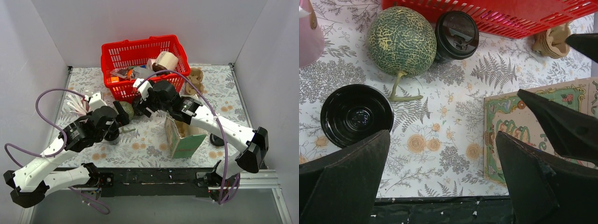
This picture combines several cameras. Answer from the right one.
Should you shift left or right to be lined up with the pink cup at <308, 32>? Left, judging by the image.
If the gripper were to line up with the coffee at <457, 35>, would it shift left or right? Right, I think.
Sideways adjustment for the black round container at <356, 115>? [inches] Around 6.0 in to the left.
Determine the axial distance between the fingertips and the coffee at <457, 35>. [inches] Approximately 9.4 in.
